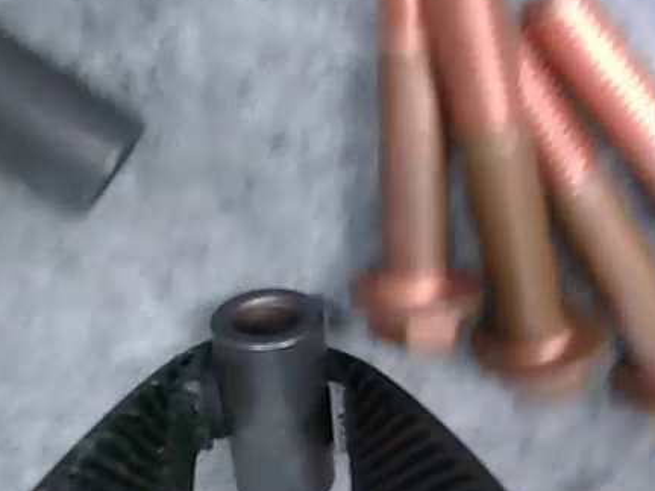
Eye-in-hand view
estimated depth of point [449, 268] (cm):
11.8
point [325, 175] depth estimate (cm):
11.3
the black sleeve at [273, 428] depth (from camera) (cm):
11.3
